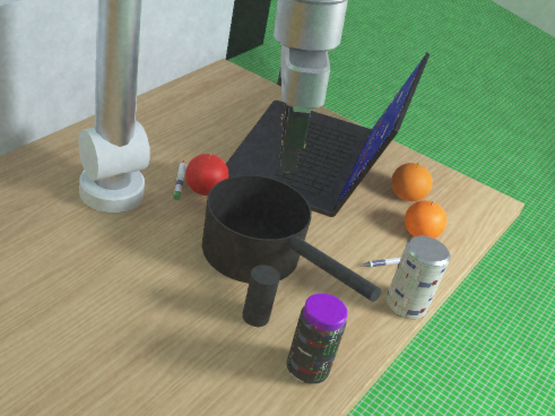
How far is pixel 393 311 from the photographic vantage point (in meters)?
1.148

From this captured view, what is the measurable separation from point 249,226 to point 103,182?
0.870 ft

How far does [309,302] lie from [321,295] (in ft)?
0.078

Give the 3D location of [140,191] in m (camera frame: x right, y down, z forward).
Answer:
(-0.239, -0.029, 1.230)

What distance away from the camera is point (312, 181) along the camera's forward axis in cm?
138.2

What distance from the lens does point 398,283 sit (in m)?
1.124

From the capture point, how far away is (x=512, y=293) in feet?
7.831

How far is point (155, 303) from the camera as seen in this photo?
1.070m

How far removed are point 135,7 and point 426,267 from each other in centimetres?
57.5

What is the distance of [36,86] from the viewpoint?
1280 millimetres

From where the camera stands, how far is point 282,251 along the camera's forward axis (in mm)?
1114

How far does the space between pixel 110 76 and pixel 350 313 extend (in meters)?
0.527

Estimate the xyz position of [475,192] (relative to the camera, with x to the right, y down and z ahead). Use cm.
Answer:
(39.0, -3.1, 147.4)

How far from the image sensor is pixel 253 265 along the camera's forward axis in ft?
3.668

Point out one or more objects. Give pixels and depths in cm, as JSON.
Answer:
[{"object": "pot", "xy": [267, 219], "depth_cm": 126.5}, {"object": "jar", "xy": [317, 338], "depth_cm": 94.7}, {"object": "laptop", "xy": [323, 150], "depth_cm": 147.5}, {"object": "cylinder", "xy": [260, 295], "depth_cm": 103.4}]
